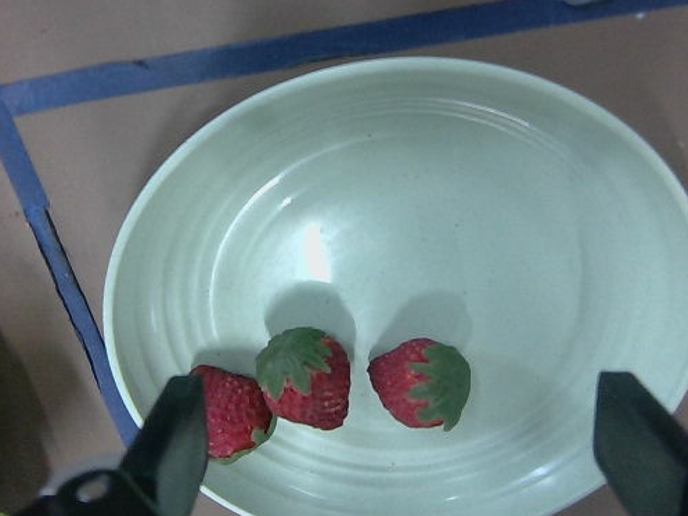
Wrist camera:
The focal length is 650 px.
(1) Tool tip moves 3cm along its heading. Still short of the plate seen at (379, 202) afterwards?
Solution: yep
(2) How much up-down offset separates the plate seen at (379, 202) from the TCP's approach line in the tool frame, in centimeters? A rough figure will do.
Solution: up by 4
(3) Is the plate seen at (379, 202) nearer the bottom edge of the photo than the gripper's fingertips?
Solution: nope
